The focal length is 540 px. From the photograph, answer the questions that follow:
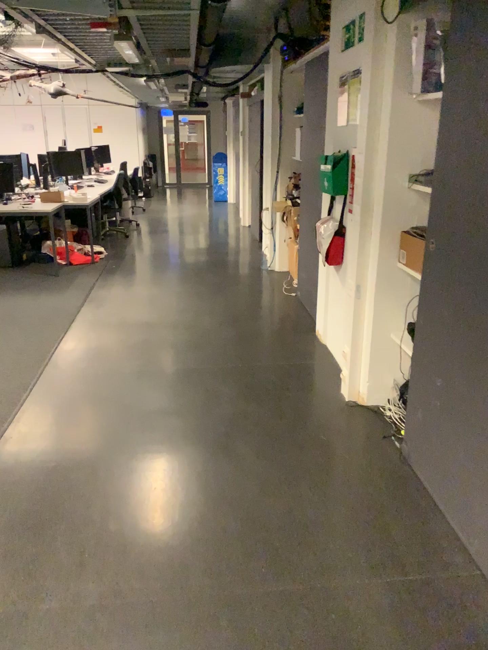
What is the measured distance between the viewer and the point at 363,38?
2770 millimetres

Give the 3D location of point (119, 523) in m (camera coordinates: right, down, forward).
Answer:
(-0.50, 0.83, 2.18)

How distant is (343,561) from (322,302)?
225 cm

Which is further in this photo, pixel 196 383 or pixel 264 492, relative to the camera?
pixel 196 383

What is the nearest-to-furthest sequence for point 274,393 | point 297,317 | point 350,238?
point 350,238
point 274,393
point 297,317

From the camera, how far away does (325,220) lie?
362 cm

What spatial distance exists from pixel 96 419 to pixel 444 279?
76.5 inches

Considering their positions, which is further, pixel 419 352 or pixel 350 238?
pixel 350 238

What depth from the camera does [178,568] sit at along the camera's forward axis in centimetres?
195

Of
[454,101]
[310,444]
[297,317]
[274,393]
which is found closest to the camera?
[454,101]

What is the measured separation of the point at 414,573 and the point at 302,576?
40 cm

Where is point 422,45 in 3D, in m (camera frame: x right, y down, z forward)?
(0.77, -1.18, 2.34)

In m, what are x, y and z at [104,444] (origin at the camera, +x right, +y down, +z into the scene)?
(-0.70, 0.64, 2.73)

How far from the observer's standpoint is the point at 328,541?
2.09 meters

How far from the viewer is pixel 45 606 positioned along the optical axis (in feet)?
5.90

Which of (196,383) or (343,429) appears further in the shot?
(196,383)

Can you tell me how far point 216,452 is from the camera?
2666 millimetres

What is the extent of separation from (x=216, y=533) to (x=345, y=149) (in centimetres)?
242

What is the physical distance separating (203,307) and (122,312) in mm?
713

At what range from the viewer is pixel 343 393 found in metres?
3.26

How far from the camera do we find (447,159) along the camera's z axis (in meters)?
2.04

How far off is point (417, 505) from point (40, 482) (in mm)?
1653

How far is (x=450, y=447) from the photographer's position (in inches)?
83.8
